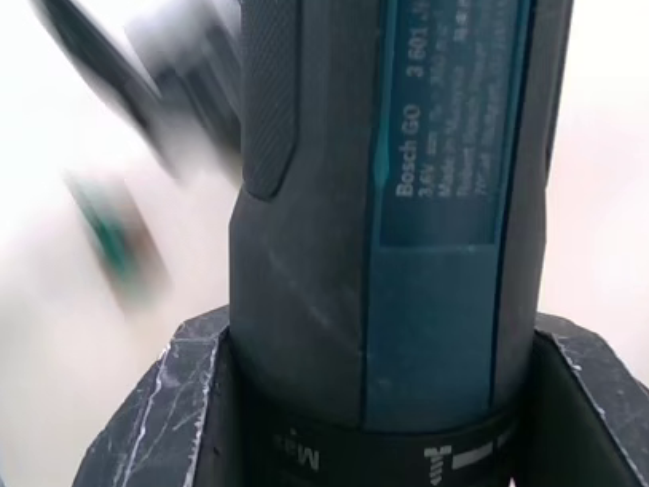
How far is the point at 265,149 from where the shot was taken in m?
0.065

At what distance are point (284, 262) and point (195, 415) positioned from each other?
1.8 cm

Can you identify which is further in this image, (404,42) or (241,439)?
(241,439)

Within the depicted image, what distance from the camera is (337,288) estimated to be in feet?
0.210

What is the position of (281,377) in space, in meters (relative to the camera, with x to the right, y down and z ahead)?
(-0.005, 0.015, 0.070)

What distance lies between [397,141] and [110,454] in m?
0.042

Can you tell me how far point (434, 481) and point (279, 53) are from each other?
49mm

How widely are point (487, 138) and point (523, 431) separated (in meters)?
0.040

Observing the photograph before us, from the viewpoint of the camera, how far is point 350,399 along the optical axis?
0.067 m

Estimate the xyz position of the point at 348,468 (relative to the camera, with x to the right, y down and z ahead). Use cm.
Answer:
(0.3, 2.5, 6.9)

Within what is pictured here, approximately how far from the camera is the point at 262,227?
68mm

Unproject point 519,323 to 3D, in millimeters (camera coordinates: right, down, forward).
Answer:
(22, 9, 69)

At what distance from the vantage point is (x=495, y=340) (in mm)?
67

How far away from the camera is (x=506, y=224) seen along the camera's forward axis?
63 mm

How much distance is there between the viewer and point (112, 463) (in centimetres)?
6.1

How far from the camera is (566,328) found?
0.257 feet

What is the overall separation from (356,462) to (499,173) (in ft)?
0.114

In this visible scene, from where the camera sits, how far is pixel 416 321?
64mm
